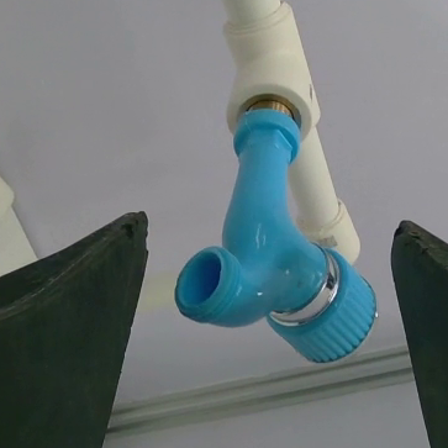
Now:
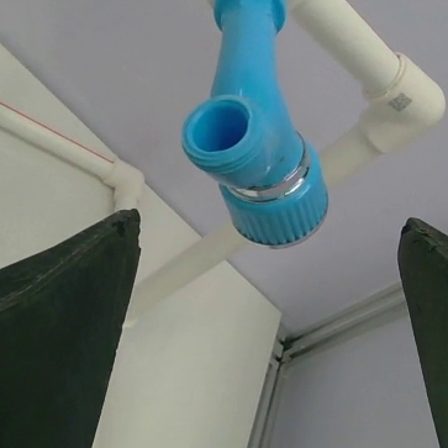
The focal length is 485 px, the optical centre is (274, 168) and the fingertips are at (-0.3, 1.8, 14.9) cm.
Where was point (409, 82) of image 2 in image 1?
[341, 228]
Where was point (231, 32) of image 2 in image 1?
[257, 164]
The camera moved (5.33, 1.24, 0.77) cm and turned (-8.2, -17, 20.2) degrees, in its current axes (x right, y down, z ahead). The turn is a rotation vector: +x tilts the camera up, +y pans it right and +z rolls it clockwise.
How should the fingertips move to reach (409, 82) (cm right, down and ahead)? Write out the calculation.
Same point in image 1: (341, 228)
Lens distortion: small
With the camera's turn undone = (341, 228) rotated by (8.2, 17, -20.2) degrees = (501, 105)
Disparity in x = 501 − 409 = 92 px
Pixels from centre = 501 − 274 = 227 px
Depth = (focal length × move right − pixels from centre × move ahead) / disparity = (485 × 5.33 − 227 × 0.77) / 92 = (2585.05 − 174.79) / 92 = 2410.26 / 92 = 26.2 cm
Right of the camera = (x − centre x) × depth / focal length = (409 − 274) × 26.2 / 485 = 7.3 cm
Down from the camera = (y − centre y) × depth / focal length = (82 − 168) × 26.2 / 485 = -4.6 cm
Offset = (right, down, depth) − fingertips = (7.3, -4.6, 26.2) − (-0.3, 1.8, 14.9) = (7.6, -6.4, 11.3) cm
If I closed now, would that point be between the fingertips? no
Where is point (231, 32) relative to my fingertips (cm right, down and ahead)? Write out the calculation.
Same point in image 1: (257, 164)
Lens distortion: small
With the camera's turn undone = (257, 164) rotated by (8.2, 17, -20.2) degrees = (389, 74)
Disparity in x = 389 − 231 = 158 px
Pixels from centre = 389 − 274 = 115 px
Depth = (focal length × move right − pixels from centre × move ahead) / disparity = (485 × 5.33 − 115 × 0.77) / 158 = (2585.05 − 88.55) / 158 = 2496.5 / 158 = 15.8 cm
Right of the camera = (x − centre x) × depth / focal length = (231 − 274) × 15.8 / 485 = -1.4 cm
Down from the camera = (y − centre y) × depth / focal length = (32 − 168) × 15.8 / 485 = -4.4 cm
Offset = (right, down, depth) − fingertips = (-1.4, -4.4, 15.8) − (-0.3, 1.8, 14.9) = (-1.1, -6.2, 0.9) cm
If I closed now, would that point be between the fingertips? no
